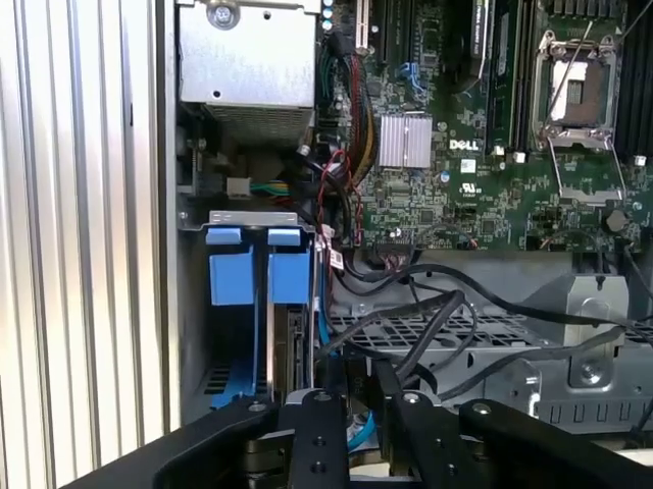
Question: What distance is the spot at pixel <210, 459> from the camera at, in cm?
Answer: around 9.1 centimeters

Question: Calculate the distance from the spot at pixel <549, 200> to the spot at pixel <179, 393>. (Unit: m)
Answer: around 0.344 meters

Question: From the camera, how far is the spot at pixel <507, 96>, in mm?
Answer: around 326 millimeters

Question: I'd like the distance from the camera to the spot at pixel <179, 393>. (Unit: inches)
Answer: around 7.8 inches

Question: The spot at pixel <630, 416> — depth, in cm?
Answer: around 30.3 centimeters

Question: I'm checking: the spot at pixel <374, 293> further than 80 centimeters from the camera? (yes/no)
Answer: no

